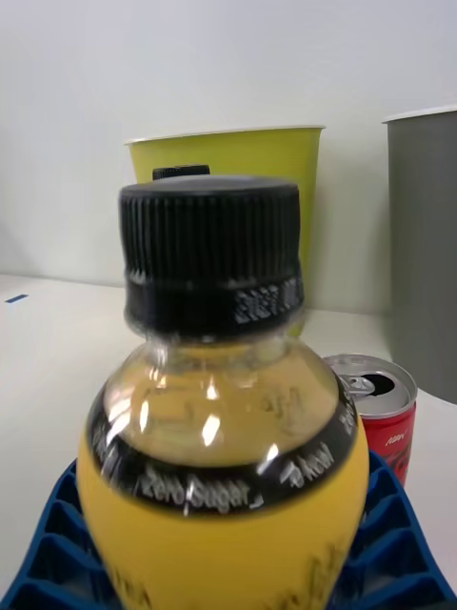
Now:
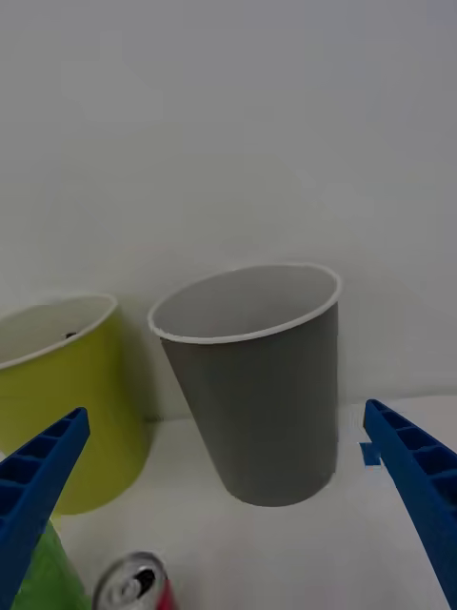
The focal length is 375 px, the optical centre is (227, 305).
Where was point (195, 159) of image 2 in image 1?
out of view
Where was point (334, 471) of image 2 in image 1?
out of view
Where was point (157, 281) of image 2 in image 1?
[368, 123]
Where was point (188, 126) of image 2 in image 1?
out of view
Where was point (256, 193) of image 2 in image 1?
out of view
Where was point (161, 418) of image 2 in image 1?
[316, 307]
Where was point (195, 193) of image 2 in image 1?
out of view
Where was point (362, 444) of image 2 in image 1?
out of view
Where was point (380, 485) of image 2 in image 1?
out of view
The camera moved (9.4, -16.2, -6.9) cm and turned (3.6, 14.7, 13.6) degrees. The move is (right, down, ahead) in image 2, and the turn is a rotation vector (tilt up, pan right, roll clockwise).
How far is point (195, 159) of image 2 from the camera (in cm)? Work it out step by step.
Same point in image 1: out of view, so can't triangulate
Estimated depth ≈ 44.7 cm
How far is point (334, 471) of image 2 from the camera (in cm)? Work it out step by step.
Same point in image 1: out of view, so can't triangulate
Estimated depth ≈ 44.7 cm
